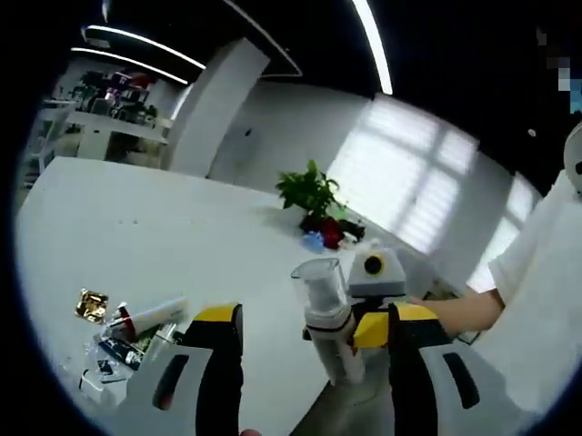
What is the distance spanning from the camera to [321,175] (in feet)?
3.782

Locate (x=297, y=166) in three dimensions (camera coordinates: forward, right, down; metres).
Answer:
(2.663, -0.167, -0.819)

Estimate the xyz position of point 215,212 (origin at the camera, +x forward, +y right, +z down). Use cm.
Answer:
(74.4, -39.8, -5.1)

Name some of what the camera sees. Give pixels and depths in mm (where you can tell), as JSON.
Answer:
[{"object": "potted plant", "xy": [309, 192], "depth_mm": 1077}, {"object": "tubes", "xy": [127, 331]}, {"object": "gold packet", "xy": [91, 304]}]

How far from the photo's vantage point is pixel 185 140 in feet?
6.736

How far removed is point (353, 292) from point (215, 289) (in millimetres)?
304

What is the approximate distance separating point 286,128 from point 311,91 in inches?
30.59

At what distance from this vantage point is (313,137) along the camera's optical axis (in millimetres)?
2572

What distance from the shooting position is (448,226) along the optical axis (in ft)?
6.239

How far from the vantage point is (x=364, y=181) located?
7.640 feet

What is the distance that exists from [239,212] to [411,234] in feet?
6.553

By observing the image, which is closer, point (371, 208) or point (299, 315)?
point (299, 315)

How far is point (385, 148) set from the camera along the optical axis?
2.203m

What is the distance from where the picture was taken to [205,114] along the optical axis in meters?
2.042

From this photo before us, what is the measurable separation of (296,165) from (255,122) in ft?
4.160

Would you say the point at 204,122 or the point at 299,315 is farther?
the point at 204,122

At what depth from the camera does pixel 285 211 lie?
41.38 inches

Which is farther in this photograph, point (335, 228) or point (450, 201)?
point (450, 201)
